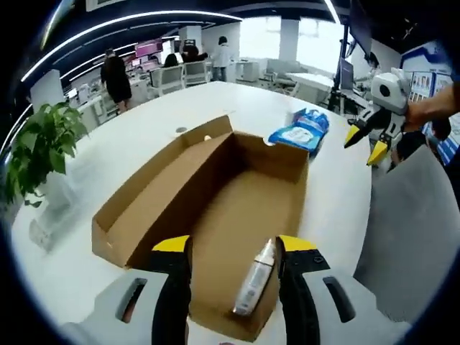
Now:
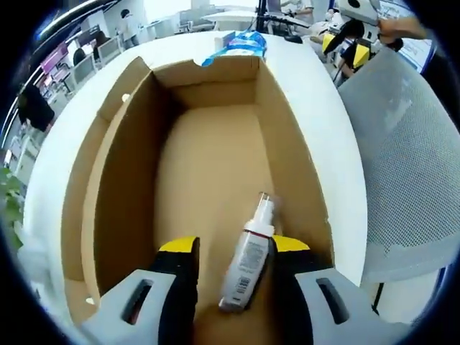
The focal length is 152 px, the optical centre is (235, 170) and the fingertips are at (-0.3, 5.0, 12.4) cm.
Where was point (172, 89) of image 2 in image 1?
[242, 149]
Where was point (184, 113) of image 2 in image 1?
[244, 171]
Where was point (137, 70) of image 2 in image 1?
[223, 125]
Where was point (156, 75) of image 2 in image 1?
[234, 137]
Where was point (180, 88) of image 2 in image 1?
[248, 151]
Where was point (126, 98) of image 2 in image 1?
[207, 139]
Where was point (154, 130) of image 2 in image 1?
[218, 173]
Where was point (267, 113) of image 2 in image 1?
[297, 197]
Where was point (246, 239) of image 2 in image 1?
[256, 266]
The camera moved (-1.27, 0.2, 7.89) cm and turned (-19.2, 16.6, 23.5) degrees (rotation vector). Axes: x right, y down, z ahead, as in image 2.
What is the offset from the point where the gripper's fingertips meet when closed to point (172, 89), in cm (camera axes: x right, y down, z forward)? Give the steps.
In image 1: (242, 149)
Lens distortion: too large to triangulate
Depth by eye ≈ 18.8 cm
Right of the camera ≈ -9.3 cm
Down from the camera ≈ -12.0 cm
Offset = (right, down, depth) − fingertips = (-9.3, -12.0, 18.8) − (-0.3, 5.0, 12.4) = (-9.0, -17.0, 6.4) cm
Is that point where the fingertips would close? no
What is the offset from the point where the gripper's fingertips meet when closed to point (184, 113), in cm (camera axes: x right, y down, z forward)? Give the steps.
In image 1: (244, 171)
Lens distortion: too large to triangulate
Depth by eye ≈ 22.8 cm
Right of the camera ≈ -8.5 cm
Down from the camera ≈ -9.4 cm
Offset = (right, down, depth) − fingertips = (-8.5, -9.4, 22.8) − (-0.3, 5.0, 12.4) = (-8.2, -14.4, 10.4) cm
Is that point where the fingertips would close? no
